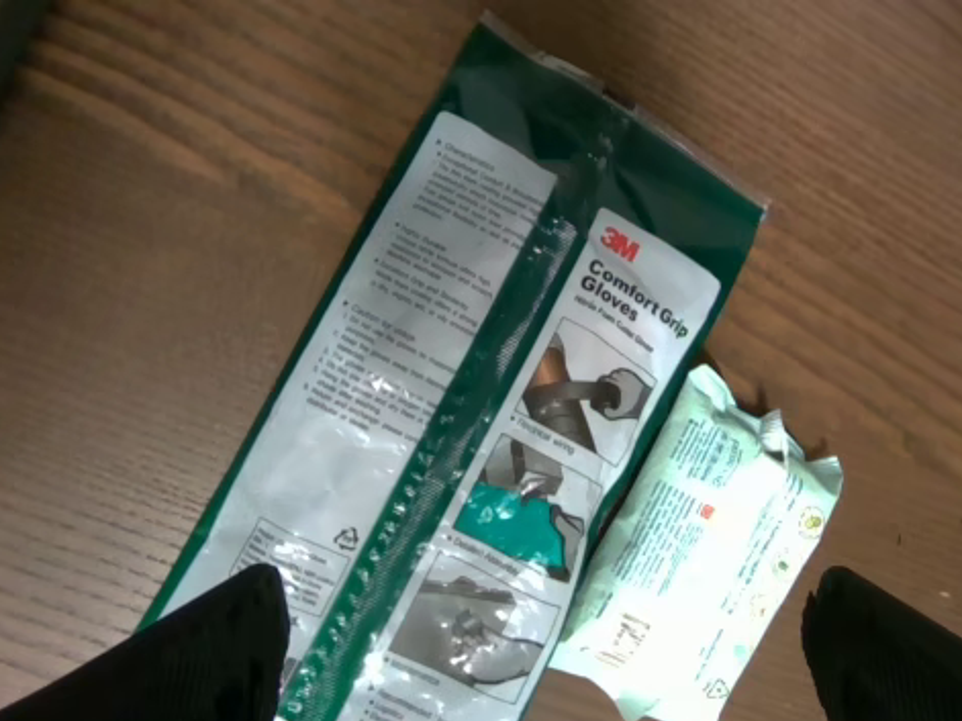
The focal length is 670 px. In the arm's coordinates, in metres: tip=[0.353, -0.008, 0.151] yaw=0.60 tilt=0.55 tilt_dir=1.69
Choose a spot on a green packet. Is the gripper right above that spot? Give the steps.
Green packet: pixel (425, 483)
Going straight down, the gripper lands at: (426, 471)
Offset right in the picture ≈ 0.001 m
Offset up in the picture ≈ -0.004 m
Picture right, in the arm's axes = (cos(yaw), sin(yaw)) = (cos(0.60), sin(0.60)) = (0.825, 0.565)
Picture up, in the arm's axes = (-sin(yaw), cos(yaw)) = (-0.565, 0.825)
Move = offset right × picture right + offset up × picture up = 0.001 × (0.825, 0.565) + (-0.004) × (-0.565, 0.825) = (0.003, -0.003) m
Goal = tip + move = (0.353, -0.008) + (0.003, -0.003) = (0.356, -0.011) m
Distance to move = √(0.003² + (-0.003)²) = 0.004 m
Lined up (within 0.02 m)? 0.004 < 0.02, so yes
